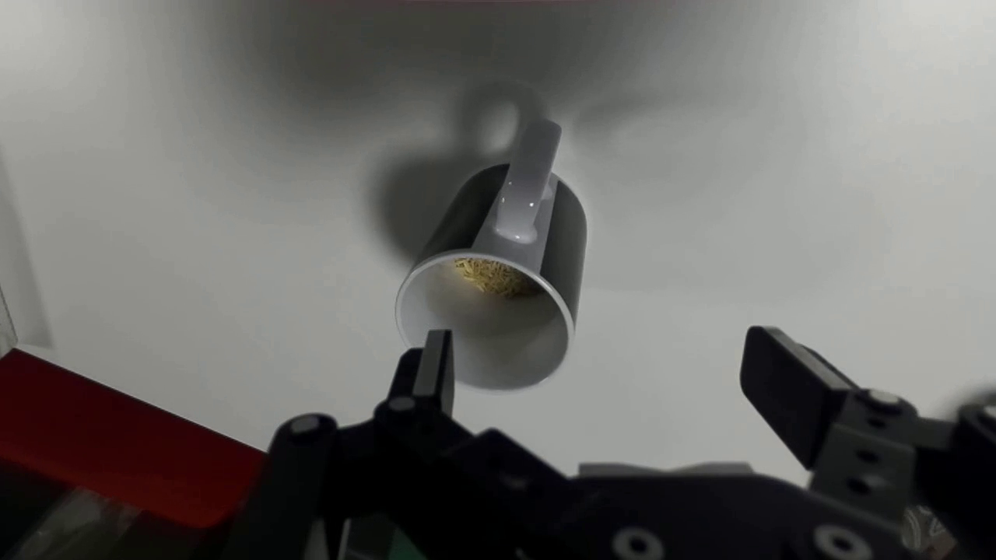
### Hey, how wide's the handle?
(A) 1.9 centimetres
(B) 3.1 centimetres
(A) 1.9 centimetres

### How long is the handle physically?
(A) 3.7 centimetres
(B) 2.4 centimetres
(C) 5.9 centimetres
(C) 5.9 centimetres

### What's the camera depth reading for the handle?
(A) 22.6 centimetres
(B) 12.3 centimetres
(A) 22.6 centimetres

